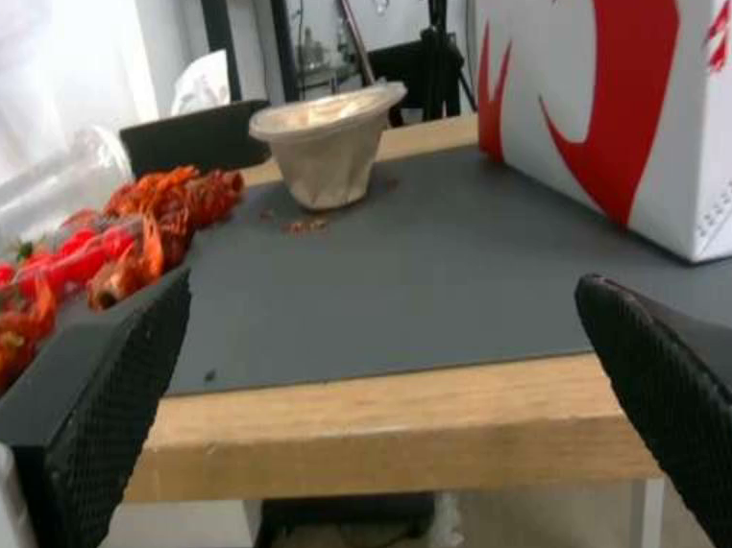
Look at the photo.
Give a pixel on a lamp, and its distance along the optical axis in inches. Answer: There isn't a lamp in this view.
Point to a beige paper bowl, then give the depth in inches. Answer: [329, 147], 15 in
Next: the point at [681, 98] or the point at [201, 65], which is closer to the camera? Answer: The point at [681, 98]
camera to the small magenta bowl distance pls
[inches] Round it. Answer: The camera can't see the small magenta bowl from here.
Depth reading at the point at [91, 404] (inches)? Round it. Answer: 3 in
